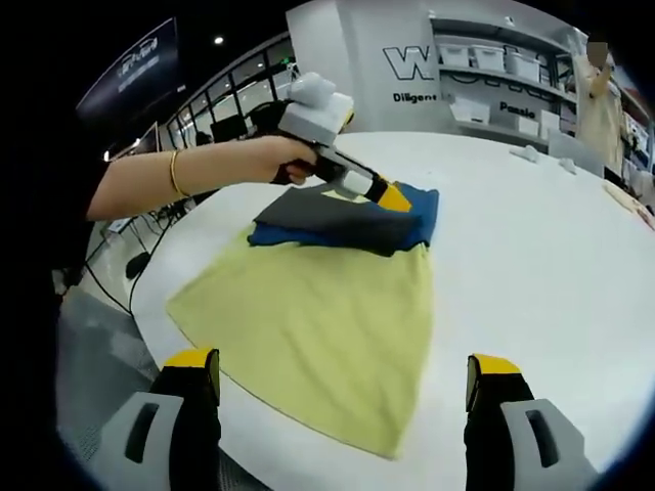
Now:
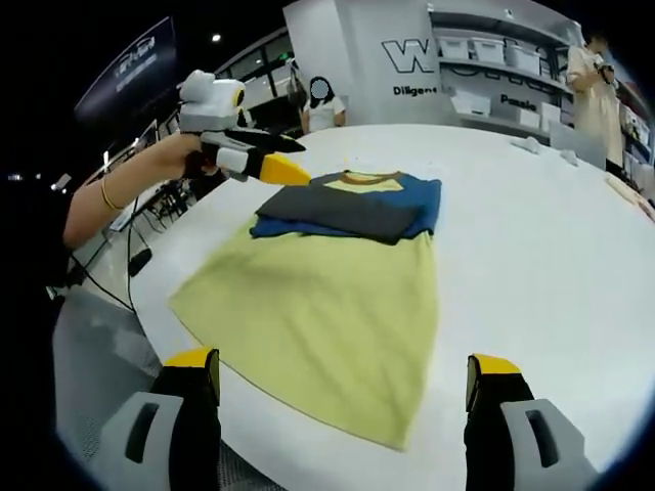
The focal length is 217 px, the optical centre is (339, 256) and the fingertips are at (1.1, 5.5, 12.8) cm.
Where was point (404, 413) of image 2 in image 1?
[397, 423]
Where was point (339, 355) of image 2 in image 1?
[333, 365]
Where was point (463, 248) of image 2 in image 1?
[459, 259]
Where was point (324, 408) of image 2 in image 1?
[318, 417]
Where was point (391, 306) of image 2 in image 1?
[386, 317]
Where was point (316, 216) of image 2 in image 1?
[313, 226]
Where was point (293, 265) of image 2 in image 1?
[290, 275]
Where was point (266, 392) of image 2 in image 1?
[261, 399]
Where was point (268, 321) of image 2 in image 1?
[265, 329]
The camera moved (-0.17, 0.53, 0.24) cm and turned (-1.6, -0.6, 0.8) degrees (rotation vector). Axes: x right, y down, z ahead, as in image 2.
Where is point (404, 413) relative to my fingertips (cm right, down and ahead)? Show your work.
In image 1: (397, 423)
Lens distortion: too large to triangulate
Depth ≈ 12.5 cm
Right of the camera ≈ 4.8 cm
Down from the camera ≈ 11.7 cm
Offset = (right, down, depth) - fingertips = (4.8, 11.7, 12.5) - (1.1, 5.5, 12.8) = (3.7, 6.2, -0.3) cm
Between the fingers? no
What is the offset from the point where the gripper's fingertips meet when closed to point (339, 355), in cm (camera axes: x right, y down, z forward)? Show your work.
In image 1: (333, 365)
Lens distortion: small
Corrected for the turn = (333, 365) rotated by (1.6, 0.6, -0.8) degrees = (337, 358)
Shift in y = 358 - 355 = 3 px, too small to triangulate
Depth ≈ 17.4 cm
Right of the camera ≈ 0.0 cm
Down from the camera ≈ 8.5 cm
Offset = (right, down, depth) - fingertips = (0.0, 8.5, 17.4) - (1.1, 5.5, 12.8) = (-1.1, 3.0, 4.6) cm
Between the fingers? no
